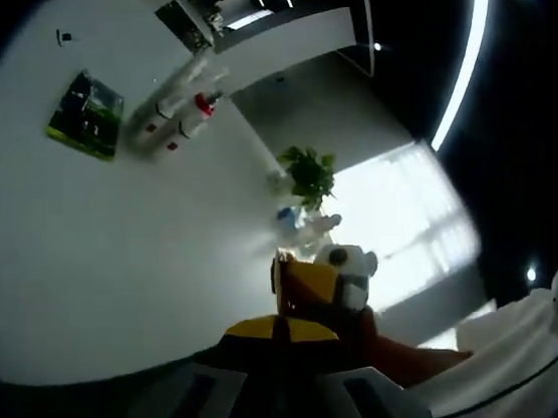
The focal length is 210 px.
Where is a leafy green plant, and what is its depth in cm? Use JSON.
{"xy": [311, 171], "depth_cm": 112.1}
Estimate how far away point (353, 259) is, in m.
0.24
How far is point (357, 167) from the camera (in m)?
2.49
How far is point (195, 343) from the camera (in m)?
0.23
